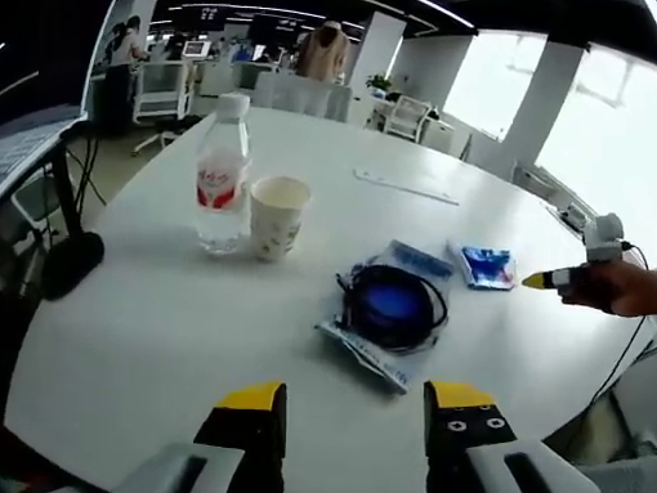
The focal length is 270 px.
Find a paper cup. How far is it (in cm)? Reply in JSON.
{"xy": [275, 234], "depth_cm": 27.2}
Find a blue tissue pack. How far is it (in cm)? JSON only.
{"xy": [486, 268], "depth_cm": 42.9}
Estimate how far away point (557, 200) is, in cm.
211.3
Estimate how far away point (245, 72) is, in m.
2.000
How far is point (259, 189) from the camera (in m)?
0.272
